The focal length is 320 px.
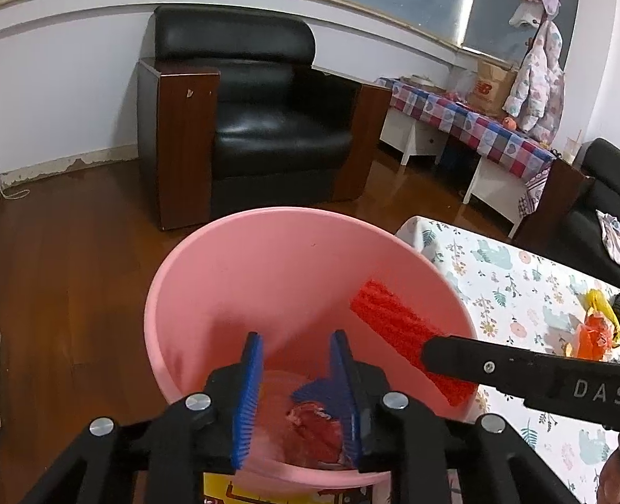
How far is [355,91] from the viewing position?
1126 mm

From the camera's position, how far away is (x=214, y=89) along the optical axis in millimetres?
828

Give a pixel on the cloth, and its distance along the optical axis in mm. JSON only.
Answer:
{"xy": [511, 282], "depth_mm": 336}

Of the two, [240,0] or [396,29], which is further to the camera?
[396,29]

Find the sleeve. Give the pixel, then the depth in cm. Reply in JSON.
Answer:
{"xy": [401, 329], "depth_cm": 16.1}

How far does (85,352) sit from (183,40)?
1237 millimetres

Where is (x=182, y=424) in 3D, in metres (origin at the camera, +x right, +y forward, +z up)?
(-0.031, 0.067, -0.042)

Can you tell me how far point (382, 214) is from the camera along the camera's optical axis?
1467 millimetres

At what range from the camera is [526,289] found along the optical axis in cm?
33.4

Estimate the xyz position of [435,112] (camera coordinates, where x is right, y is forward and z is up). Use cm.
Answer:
(77.0, 174.3, 84.9)

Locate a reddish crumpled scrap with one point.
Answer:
(317, 434)

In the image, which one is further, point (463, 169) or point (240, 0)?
point (463, 169)

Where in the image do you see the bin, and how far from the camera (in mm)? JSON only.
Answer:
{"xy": [206, 271], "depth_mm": 243}

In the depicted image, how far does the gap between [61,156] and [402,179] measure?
6.324 ft

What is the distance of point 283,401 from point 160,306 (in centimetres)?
24.1

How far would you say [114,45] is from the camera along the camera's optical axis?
107.2 centimetres

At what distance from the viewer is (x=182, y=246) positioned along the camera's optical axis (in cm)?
21.4

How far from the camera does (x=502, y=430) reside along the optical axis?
0.206 ft

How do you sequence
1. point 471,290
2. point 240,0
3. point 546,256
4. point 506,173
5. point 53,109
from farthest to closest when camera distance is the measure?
point 506,173 > point 546,256 > point 240,0 > point 53,109 > point 471,290

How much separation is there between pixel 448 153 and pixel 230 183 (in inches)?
72.31

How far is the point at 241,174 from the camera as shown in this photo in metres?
1.051
